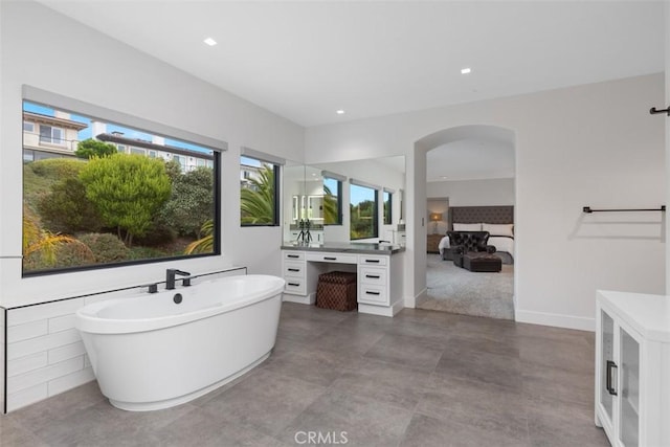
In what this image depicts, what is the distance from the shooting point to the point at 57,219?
94.2 inches

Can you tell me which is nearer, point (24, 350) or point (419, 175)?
point (24, 350)

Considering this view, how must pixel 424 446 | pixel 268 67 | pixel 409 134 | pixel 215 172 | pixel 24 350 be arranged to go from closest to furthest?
1. pixel 424 446
2. pixel 24 350
3. pixel 268 67
4. pixel 215 172
5. pixel 409 134

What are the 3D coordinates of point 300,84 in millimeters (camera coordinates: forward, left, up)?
(3410, 364, 1488)

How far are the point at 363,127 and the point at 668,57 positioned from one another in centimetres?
313

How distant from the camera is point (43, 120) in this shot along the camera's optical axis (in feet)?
7.53

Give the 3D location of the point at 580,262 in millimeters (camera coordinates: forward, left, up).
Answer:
(3379, -2600, -410)

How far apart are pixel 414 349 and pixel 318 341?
34.5 inches

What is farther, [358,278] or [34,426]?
[358,278]

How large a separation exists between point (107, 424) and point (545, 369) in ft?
9.75

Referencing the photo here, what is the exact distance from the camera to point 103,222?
269 centimetres

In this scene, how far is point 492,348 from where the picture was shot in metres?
2.88

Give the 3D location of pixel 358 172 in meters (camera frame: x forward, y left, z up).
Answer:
(4.66, -0.34, 0.75)

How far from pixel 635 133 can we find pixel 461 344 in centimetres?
275

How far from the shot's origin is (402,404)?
1.98 metres

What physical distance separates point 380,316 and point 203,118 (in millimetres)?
2982

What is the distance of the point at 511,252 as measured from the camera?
8.02 m

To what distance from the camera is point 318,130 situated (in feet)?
16.1

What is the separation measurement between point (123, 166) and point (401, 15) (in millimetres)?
2598

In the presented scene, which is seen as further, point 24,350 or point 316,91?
point 316,91

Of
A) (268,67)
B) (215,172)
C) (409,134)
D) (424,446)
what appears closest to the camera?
(424,446)

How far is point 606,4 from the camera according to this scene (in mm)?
2137

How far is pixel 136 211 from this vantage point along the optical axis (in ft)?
9.63
